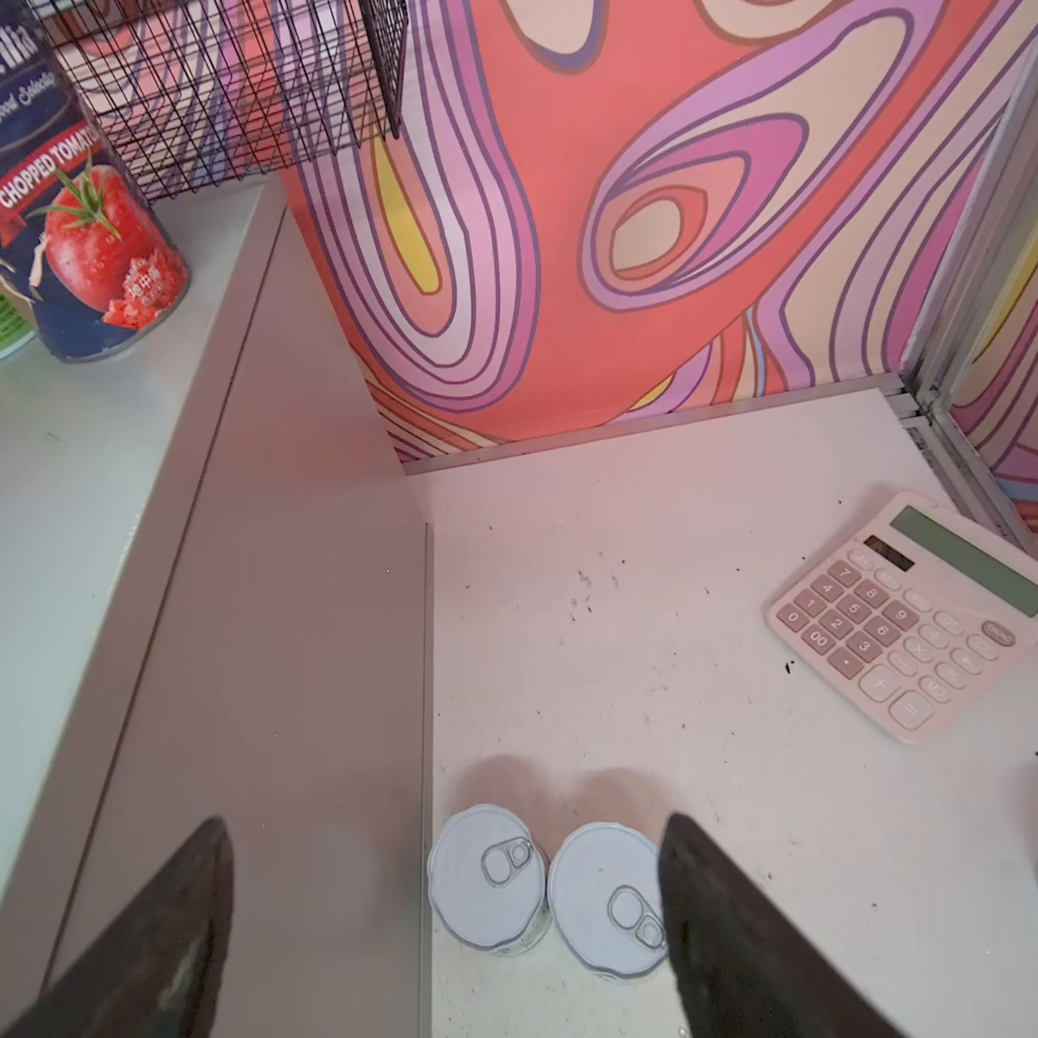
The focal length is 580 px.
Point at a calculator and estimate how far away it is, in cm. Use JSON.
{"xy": [927, 603], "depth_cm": 41.5}
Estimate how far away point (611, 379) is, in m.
0.608
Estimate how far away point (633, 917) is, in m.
0.330
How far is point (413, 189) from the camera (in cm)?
48.4
